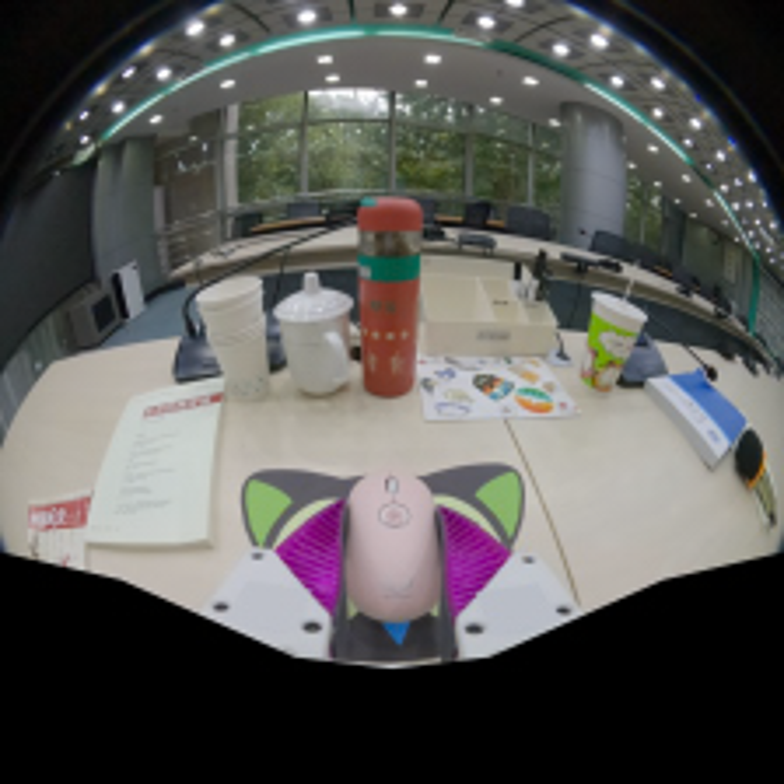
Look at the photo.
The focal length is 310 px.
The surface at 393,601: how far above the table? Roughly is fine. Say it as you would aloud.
three inches
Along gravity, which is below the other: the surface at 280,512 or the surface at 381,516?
the surface at 280,512
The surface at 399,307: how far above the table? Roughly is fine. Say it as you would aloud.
four inches
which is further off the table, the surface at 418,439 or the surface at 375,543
the surface at 375,543
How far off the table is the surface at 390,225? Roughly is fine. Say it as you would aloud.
eight inches
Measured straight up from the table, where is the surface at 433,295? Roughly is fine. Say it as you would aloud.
three inches
